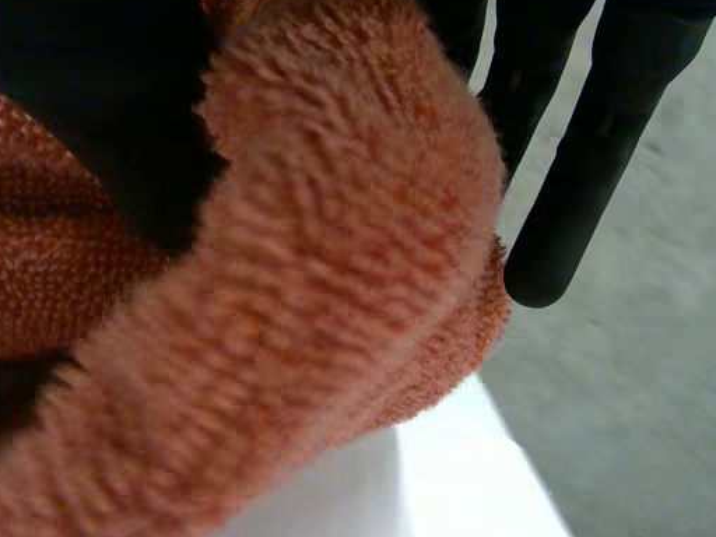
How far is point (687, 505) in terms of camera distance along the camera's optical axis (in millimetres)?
596

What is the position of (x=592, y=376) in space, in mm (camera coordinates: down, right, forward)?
(110, 237, 549)

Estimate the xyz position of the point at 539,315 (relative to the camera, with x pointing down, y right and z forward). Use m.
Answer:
(0.045, 0.175, 0.530)

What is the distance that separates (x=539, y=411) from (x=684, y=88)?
329mm

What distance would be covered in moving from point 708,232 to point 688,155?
0.078 meters

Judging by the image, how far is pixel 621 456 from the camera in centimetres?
57.5

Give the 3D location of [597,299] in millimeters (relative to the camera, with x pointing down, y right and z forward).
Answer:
(30, 231, 526)

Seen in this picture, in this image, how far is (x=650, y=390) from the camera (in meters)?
0.555

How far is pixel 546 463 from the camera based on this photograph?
0.574m

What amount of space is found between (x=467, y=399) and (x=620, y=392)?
0.250 meters

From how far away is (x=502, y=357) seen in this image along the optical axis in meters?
0.538

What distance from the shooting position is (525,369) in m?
0.544

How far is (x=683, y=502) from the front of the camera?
0.594 metres

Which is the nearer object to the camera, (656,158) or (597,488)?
(656,158)

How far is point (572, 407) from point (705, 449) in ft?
0.537

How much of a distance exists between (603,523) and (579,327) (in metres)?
0.244

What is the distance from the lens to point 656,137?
48.6 cm

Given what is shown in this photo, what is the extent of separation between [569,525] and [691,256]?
12.61 inches

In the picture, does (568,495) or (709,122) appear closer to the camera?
(709,122)

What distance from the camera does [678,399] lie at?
0.559m
